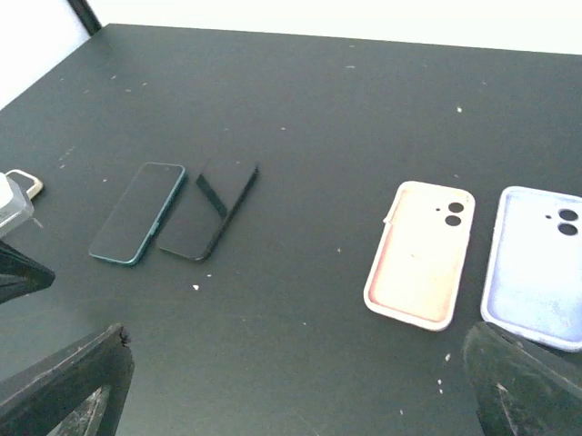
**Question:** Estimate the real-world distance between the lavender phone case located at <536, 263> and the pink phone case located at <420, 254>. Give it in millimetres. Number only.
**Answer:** 99

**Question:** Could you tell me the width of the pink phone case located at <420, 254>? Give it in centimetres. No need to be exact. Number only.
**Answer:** 8

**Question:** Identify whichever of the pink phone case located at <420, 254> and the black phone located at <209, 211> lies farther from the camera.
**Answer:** black phone

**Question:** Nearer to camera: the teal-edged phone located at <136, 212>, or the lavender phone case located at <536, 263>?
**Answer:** lavender phone case

